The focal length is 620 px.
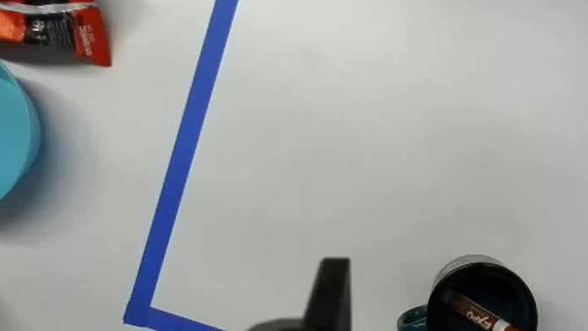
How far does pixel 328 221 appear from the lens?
2.207 feet

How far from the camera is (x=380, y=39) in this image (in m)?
0.657

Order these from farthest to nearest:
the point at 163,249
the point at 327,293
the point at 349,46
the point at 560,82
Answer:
the point at 163,249, the point at 349,46, the point at 560,82, the point at 327,293

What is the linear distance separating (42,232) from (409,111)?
1.413ft

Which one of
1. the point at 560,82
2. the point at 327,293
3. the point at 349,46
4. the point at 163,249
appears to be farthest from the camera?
the point at 163,249

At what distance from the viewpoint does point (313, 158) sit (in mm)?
675

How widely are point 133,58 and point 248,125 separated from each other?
0.472 ft

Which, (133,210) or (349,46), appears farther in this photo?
(133,210)

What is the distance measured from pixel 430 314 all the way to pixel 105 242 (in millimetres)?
377

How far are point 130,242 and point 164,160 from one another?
0.099m

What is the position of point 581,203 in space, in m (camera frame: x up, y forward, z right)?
(-0.039, 0.611, 0.298)

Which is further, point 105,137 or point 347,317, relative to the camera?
point 105,137

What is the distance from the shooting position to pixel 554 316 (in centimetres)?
61.9

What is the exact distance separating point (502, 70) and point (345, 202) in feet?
0.706

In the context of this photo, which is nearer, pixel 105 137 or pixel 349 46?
pixel 349 46

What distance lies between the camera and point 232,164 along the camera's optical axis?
69.5cm

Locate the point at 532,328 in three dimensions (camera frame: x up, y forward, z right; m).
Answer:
(-0.148, 0.534, 0.215)

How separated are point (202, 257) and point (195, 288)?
0.035 m

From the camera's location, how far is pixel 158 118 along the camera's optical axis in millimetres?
714

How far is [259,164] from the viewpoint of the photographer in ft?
2.258

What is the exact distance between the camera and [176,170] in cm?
71.0

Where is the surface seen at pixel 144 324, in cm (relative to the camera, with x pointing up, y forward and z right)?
(-17.9, 72.3, -16.5)

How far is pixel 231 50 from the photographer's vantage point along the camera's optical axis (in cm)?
69.2
